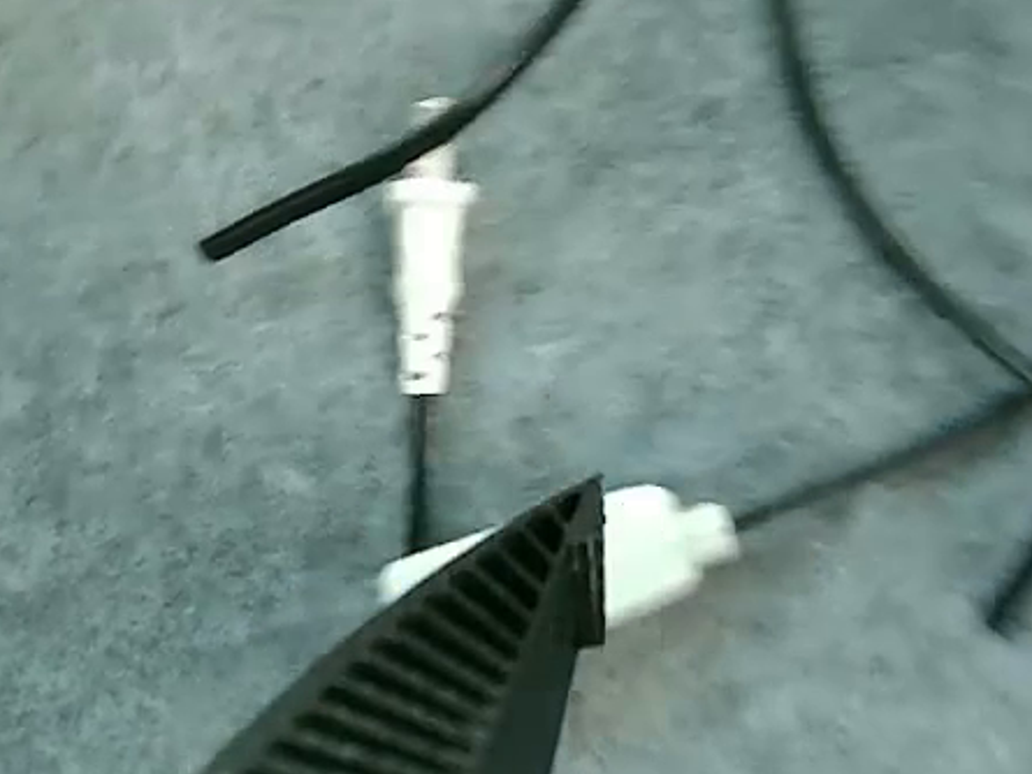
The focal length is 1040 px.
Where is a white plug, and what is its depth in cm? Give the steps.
Position in the image: (425, 195)
Edge pixels: (428, 155), (445, 390)
Apparent size = √((445 − 428)² + (390 − 155)²) = 236 px
Actual size ≈ 4.5 cm
Distance = focal length × actual size / apparent size = 1040 × 4.5 / 236 = 19.8 cm
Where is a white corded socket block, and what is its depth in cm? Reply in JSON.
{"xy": [664, 543], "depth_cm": 16.8}
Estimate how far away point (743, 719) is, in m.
0.187
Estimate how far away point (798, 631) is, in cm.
18.7
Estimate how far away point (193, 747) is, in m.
0.201
